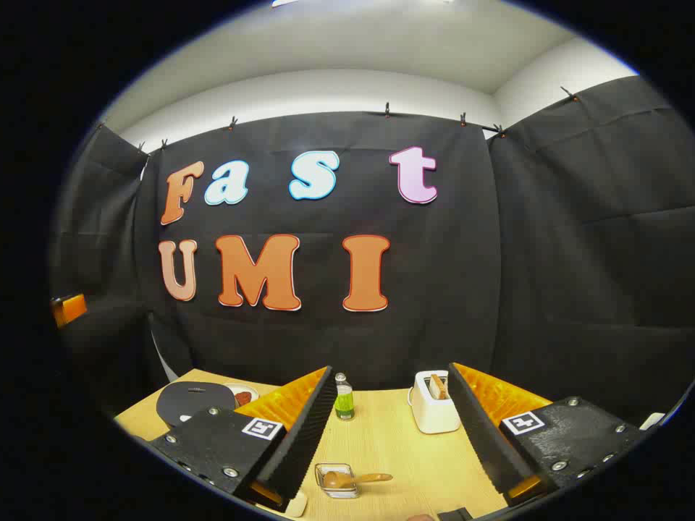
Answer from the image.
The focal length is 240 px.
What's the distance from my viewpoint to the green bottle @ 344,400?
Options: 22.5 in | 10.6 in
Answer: 22.5 in
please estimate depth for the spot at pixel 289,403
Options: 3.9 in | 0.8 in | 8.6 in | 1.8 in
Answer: 3.9 in
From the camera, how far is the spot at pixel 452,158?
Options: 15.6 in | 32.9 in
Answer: 32.9 in
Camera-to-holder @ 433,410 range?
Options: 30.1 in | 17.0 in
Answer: 17.0 in
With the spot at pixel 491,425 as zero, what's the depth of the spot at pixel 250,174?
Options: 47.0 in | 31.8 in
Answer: 31.8 in
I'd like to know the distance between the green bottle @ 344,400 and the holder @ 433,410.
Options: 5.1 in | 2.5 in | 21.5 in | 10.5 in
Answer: 10.5 in
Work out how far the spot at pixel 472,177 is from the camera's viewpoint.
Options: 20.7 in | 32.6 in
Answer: 32.6 in
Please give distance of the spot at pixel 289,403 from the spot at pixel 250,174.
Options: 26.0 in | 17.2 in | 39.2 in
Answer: 39.2 in
